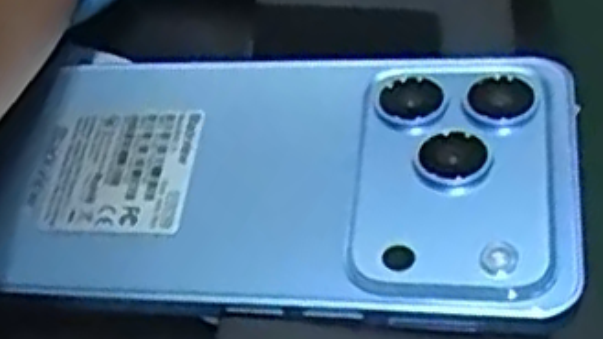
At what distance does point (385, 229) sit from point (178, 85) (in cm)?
7.5

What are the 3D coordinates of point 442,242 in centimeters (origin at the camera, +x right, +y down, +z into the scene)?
(3.0, 1.6, 22.8)

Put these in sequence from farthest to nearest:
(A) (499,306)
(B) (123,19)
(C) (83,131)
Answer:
(B) (123,19)
(C) (83,131)
(A) (499,306)

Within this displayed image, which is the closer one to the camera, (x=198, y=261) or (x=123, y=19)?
(x=198, y=261)

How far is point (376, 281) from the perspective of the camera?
0.739 feet

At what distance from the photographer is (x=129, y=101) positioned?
0.894ft

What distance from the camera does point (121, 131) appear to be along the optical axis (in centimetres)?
26.6

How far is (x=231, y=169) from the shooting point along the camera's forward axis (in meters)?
0.251

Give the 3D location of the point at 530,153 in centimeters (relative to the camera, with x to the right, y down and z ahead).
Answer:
(5.1, -0.4, 24.3)

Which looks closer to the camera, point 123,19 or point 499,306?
point 499,306

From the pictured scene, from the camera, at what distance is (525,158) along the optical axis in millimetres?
242

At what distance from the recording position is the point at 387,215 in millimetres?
234

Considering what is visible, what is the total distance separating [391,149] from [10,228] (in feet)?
0.303

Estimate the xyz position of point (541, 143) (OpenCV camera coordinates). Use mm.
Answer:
(53, -6, 244)

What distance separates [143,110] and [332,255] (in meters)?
0.070

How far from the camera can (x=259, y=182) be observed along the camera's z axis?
248mm

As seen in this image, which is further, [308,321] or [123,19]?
[123,19]

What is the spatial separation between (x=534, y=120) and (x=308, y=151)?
0.170 feet

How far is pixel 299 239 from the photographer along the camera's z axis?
0.235 meters

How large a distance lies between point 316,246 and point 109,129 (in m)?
0.068

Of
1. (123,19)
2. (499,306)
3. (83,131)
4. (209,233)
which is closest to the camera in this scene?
(499,306)

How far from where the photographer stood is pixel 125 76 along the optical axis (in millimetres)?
279
